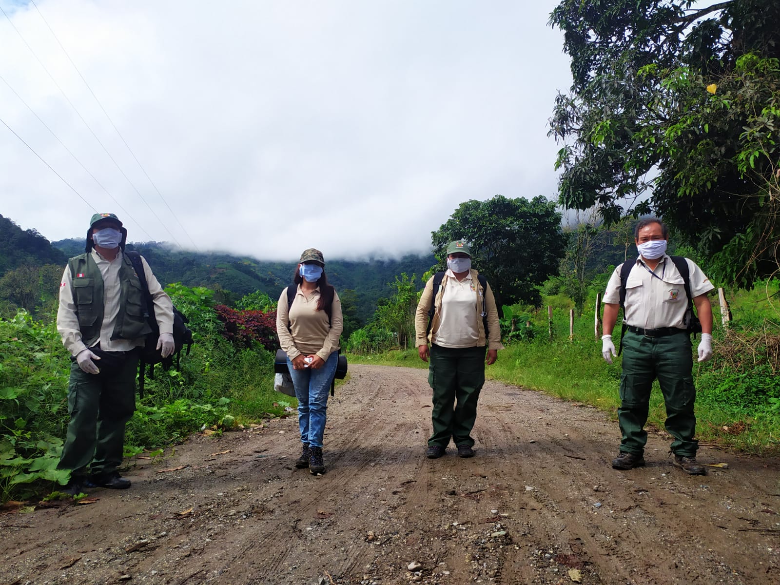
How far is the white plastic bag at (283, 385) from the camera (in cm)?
441.8
